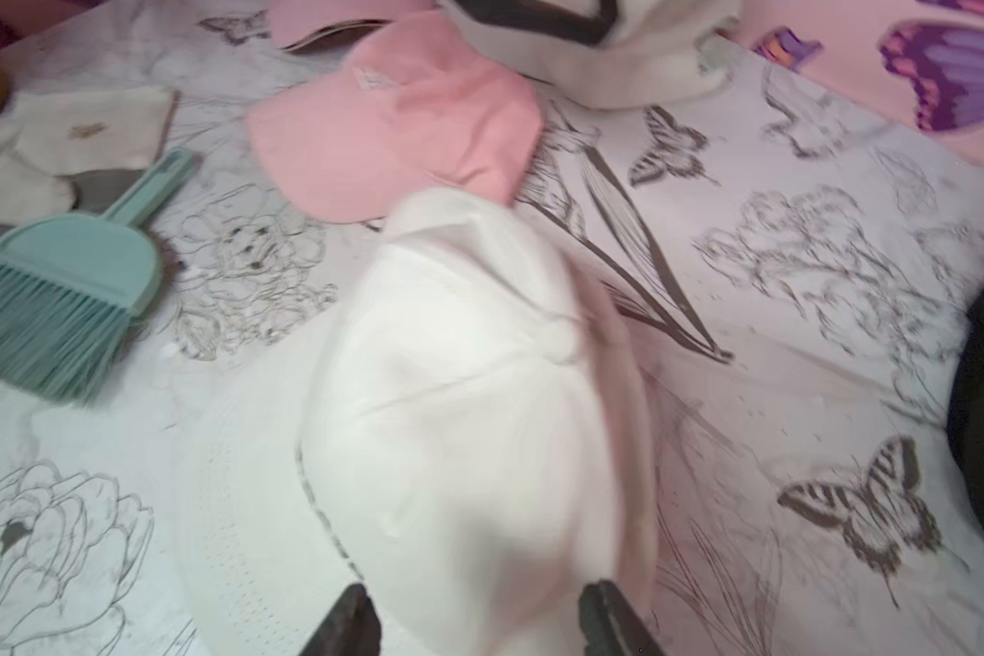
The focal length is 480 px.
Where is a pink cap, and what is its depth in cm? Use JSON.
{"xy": [421, 118], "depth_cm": 33.4}
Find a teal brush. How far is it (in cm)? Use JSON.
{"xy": [41, 308], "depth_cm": 29.6}
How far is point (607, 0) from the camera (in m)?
0.200
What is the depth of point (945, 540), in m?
0.252
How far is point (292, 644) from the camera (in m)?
0.233
